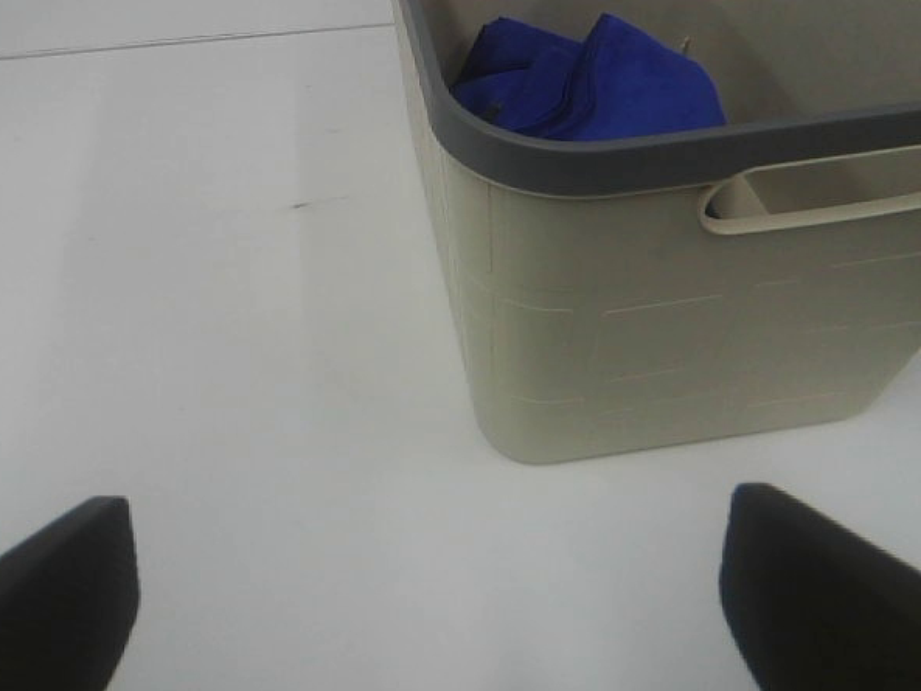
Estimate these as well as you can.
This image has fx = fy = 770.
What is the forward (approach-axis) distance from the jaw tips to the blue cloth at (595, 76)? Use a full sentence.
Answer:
Projected onto the approach axis, the distance from the fingertips to the blue cloth at (595, 76) comes to 15.4 inches.
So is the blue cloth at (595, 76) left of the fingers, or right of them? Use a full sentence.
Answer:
Compared with the jaws, the blue cloth at (595, 76) is off to the right.
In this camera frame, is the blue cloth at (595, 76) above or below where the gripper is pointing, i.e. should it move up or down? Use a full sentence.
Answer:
Aiming the end effector at the blue cloth at (595, 76) requires, in the camera image, a move up.
